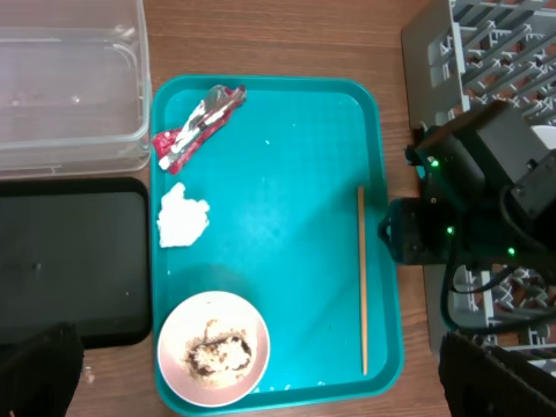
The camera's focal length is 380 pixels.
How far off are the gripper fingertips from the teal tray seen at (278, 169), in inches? 16.2
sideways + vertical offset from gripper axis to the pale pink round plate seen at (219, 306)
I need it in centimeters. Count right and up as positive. [-5.0, -21.9]
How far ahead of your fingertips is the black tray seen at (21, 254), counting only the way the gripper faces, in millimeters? 293
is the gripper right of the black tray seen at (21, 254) Yes.
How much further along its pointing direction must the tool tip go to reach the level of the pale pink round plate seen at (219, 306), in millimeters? 270
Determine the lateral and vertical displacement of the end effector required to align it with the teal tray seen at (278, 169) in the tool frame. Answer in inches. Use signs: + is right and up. [0.8, -3.9]
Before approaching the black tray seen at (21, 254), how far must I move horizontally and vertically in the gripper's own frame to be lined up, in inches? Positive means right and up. [-11.0, -6.5]
